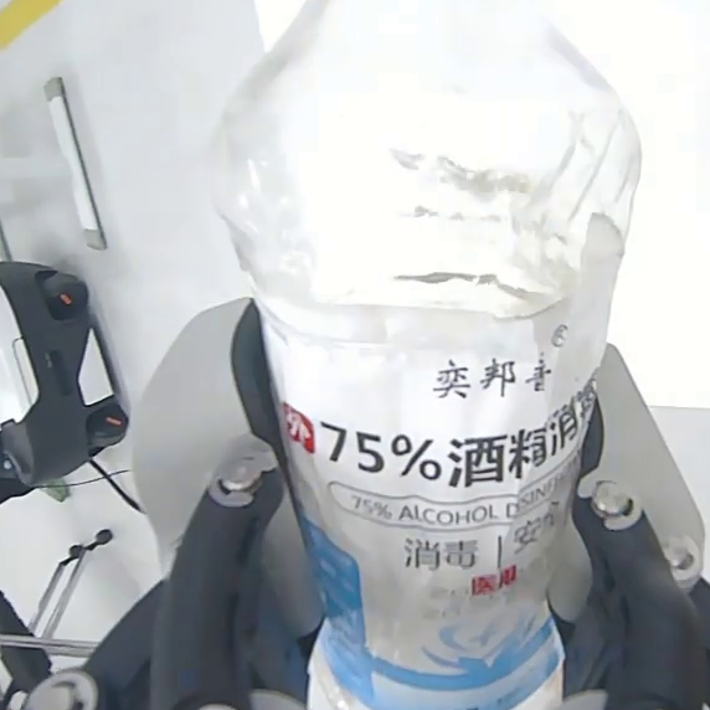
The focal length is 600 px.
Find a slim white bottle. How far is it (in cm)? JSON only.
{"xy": [427, 175], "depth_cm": 7.3}
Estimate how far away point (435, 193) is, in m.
0.073
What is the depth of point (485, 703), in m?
0.117
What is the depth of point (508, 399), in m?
0.085
